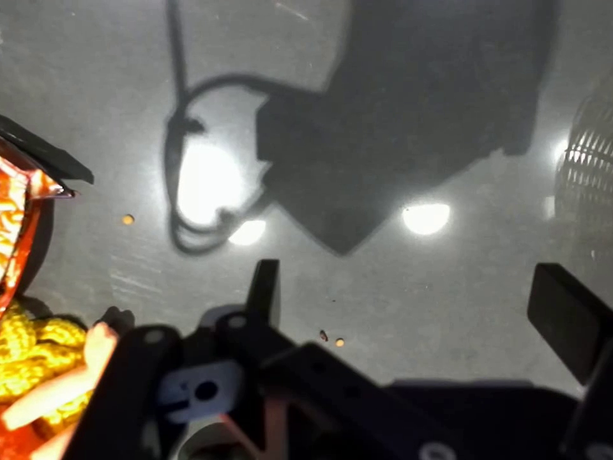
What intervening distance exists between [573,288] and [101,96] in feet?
0.852

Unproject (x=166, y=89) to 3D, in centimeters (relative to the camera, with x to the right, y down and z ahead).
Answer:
(-8.2, -8.2, 27.7)

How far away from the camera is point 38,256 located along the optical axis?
29.9cm

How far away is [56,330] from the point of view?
0.301 metres

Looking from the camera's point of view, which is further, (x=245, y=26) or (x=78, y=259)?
(x=78, y=259)

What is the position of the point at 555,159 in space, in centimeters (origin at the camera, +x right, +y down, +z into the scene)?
(16.6, -4.7, 30.6)

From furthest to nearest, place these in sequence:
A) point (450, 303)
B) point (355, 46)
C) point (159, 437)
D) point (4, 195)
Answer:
point (450, 303) → point (355, 46) → point (4, 195) → point (159, 437)

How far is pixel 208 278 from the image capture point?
0.311 m

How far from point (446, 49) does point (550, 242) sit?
0.498ft

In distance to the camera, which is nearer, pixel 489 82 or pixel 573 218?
pixel 489 82

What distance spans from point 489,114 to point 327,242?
133 millimetres

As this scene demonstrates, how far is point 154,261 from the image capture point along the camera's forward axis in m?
0.305

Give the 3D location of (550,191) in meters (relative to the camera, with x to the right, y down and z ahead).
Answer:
(0.165, -0.026, 0.312)

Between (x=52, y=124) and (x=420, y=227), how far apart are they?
235 mm

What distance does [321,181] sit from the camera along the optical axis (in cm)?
29.9

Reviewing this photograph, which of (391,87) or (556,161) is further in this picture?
(556,161)

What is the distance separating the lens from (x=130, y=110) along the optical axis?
279mm

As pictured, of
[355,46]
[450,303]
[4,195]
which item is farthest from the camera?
[450,303]

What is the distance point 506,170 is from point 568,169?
4.4 centimetres

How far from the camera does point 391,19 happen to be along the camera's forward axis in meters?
0.275

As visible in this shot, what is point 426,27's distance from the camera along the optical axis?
27.8 centimetres

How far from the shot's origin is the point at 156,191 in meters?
0.293
